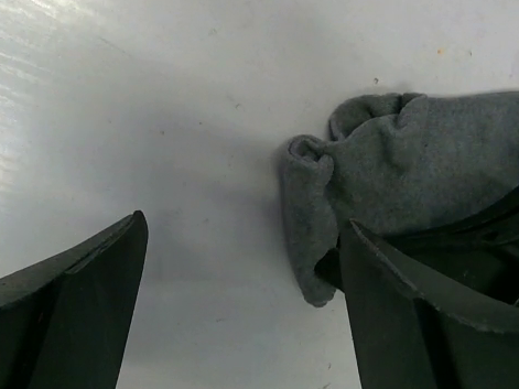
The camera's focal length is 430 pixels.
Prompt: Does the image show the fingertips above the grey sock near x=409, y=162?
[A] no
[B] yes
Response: [A]

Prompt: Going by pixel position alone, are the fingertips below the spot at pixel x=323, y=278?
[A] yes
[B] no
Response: [B]

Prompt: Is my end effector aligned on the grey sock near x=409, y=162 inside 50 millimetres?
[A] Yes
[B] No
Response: [B]

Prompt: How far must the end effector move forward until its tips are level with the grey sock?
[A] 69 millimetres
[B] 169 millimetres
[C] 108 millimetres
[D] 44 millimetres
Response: [A]

